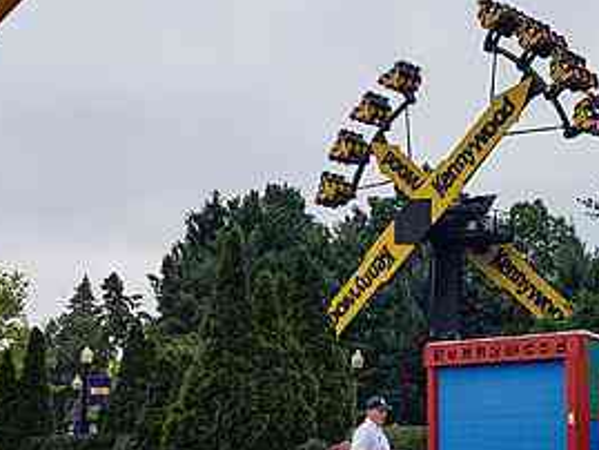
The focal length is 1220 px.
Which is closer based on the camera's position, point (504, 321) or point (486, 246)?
point (486, 246)

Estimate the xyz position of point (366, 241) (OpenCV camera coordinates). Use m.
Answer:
(2.93, 0.73, 53.12)

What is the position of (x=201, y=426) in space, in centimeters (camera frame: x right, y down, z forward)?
(-101, 211, 1309)

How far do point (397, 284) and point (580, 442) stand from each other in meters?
20.1

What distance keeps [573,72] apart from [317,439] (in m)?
20.1

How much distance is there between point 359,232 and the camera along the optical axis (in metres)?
55.4

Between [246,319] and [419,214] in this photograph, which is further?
[419,214]

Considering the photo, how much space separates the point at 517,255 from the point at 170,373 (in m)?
17.8

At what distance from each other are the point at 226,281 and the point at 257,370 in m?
1.07

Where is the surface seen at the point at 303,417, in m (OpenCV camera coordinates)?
(0.08, 2.75, 17.60)

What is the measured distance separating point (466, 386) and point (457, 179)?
7188 mm

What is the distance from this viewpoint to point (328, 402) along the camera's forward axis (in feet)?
65.0

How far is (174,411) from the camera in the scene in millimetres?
13328

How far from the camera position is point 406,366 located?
45824mm

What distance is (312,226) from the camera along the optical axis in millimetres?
57790

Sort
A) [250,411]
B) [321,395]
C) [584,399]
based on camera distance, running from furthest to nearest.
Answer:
[584,399] → [321,395] → [250,411]

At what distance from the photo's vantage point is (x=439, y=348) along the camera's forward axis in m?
31.7

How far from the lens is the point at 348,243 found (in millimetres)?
53175

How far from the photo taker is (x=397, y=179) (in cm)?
3660

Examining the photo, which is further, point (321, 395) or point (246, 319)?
point (321, 395)

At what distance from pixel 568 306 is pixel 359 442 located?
28803mm

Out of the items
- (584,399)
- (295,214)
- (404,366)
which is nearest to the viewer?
(584,399)

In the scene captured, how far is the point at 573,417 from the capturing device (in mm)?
27654
